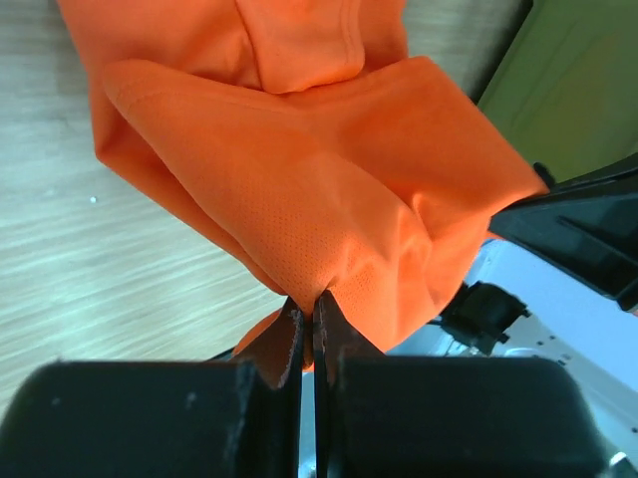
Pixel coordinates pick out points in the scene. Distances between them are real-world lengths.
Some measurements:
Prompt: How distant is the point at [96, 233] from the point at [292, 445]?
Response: 8.3 inches or so.

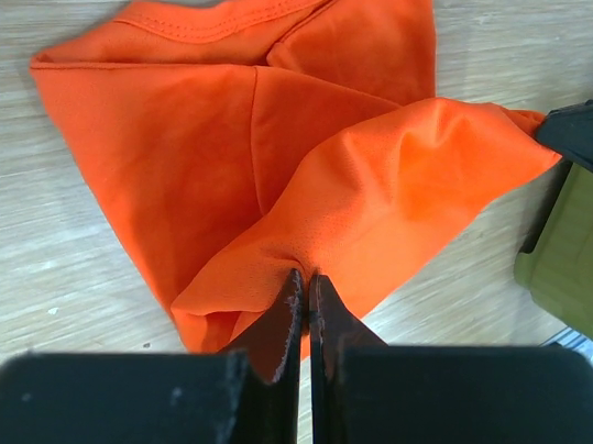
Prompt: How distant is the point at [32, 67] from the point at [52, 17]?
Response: 0.9 inches or so.

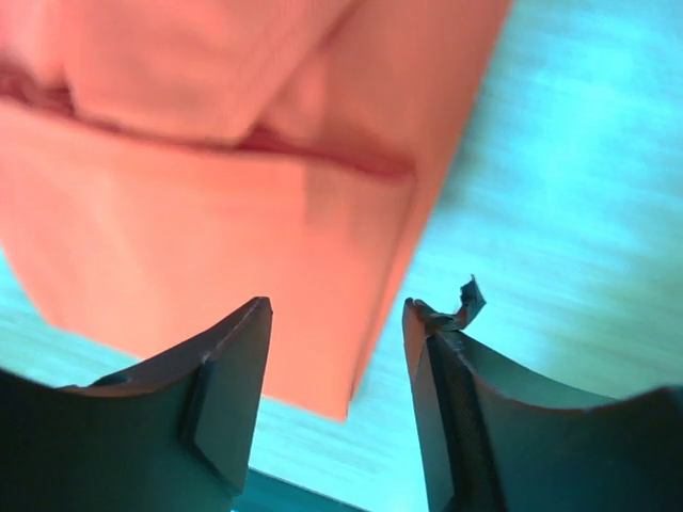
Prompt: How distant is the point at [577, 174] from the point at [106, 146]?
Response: 7.1 inches or so.

